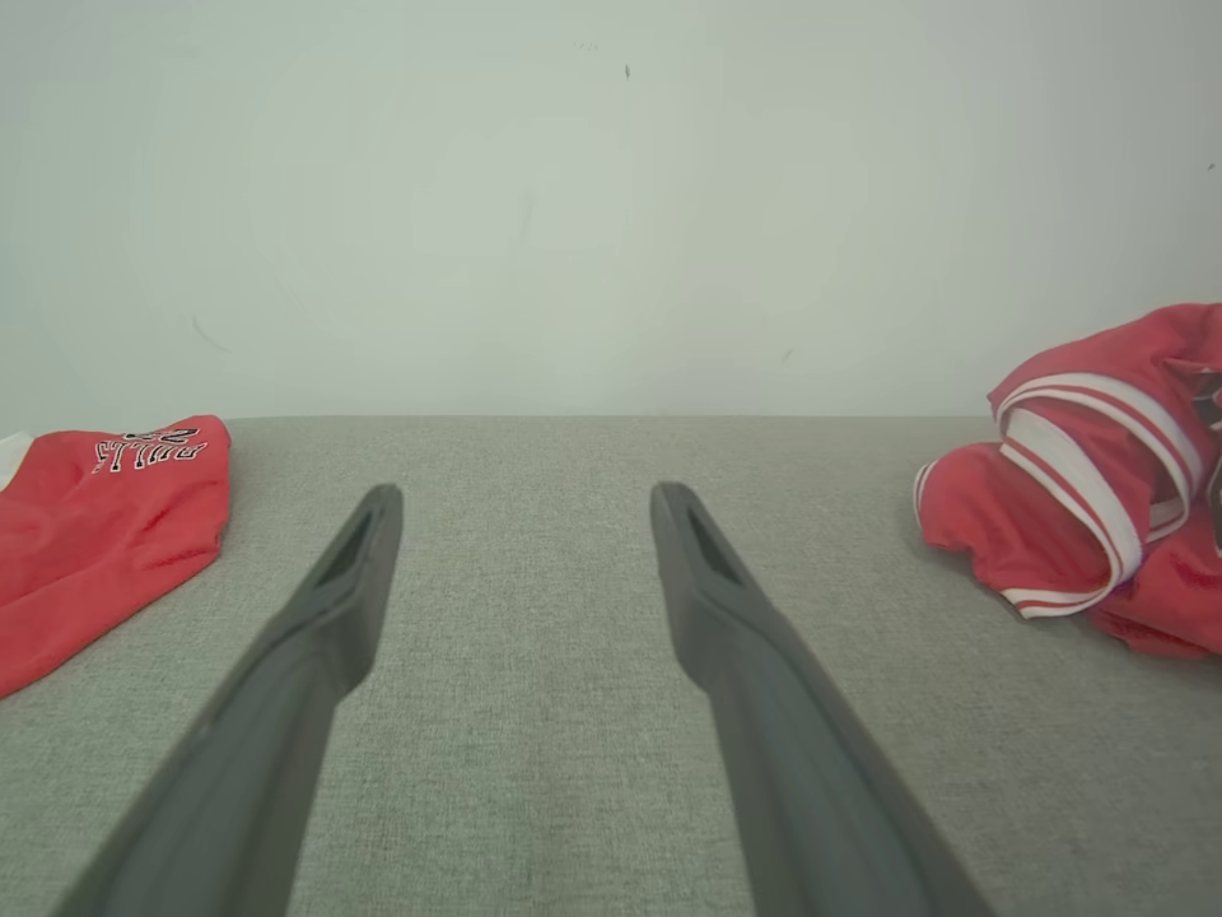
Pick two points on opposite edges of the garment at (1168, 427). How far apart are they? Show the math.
Actual size ≈ 14.9 cm
Edge pixels: (1112, 635), (1202, 304)
Apparent size = √((1202 - 1112)² + (635 - 304)²) = 343 px
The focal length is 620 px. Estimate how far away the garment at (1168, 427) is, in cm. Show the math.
Distance = focal length × actual size / apparent size = 620 × 14.9 / 343 = 26.9 cm
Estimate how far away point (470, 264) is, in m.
0.595
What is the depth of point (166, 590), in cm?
29.5
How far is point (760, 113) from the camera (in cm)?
53.9
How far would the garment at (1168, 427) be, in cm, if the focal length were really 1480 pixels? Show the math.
Distance = focal length × actual size / apparent size = 1480 × 14.9 / 343 = 64.3 cm
